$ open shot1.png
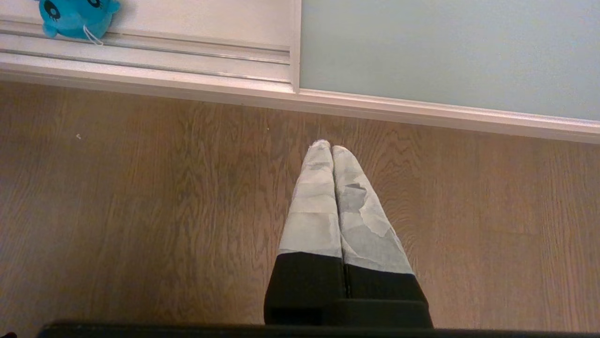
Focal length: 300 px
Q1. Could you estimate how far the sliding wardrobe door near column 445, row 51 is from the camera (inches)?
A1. about 17.2 inches

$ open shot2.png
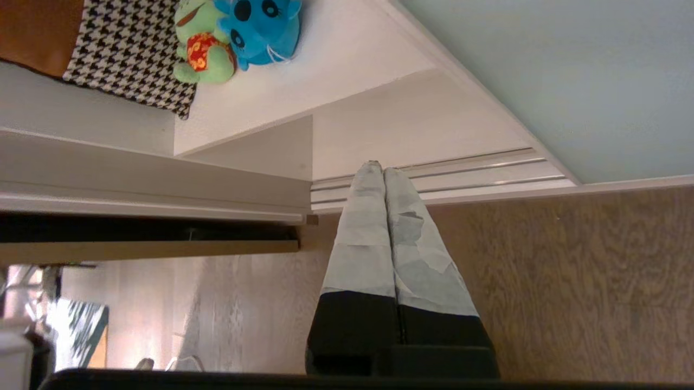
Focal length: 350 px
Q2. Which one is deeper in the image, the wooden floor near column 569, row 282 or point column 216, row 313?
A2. point column 216, row 313

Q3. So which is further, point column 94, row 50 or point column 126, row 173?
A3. point column 126, row 173

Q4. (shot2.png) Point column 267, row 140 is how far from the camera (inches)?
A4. about 40.0 inches

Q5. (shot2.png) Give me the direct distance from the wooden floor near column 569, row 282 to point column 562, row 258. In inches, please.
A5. about 2.1 inches

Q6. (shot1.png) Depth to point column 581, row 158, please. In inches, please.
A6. about 28.3 inches

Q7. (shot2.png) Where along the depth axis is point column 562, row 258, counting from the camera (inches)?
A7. about 30.6 inches

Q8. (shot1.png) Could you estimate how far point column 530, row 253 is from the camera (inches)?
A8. about 26.6 inches

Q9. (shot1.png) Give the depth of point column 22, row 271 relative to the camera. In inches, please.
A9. about 23.6 inches

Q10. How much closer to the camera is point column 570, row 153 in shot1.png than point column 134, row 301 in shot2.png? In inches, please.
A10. 56.6 inches

